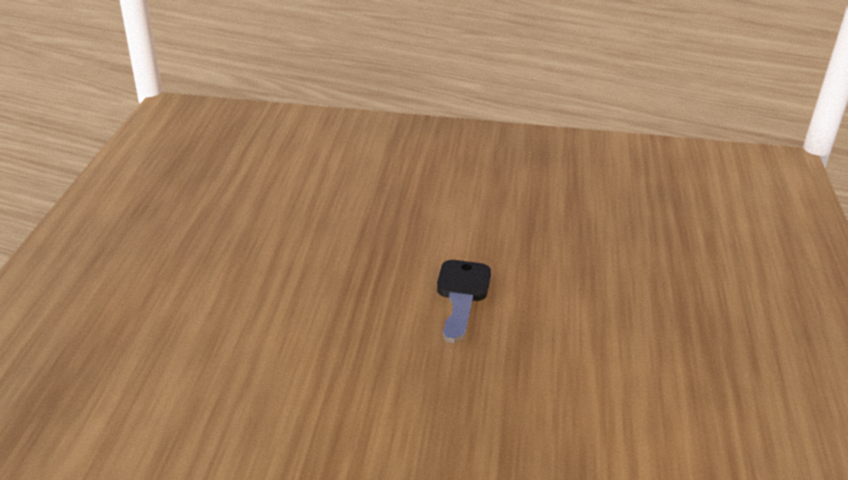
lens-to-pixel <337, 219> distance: 350 millimeters.
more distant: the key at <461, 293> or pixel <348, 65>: Pixel <348, 65>.
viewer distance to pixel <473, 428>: 265 millimeters.
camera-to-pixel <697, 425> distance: 268 millimeters.
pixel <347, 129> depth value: 407 millimeters.
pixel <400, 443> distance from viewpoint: 260 millimeters.
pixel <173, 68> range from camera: 2875 millimeters.
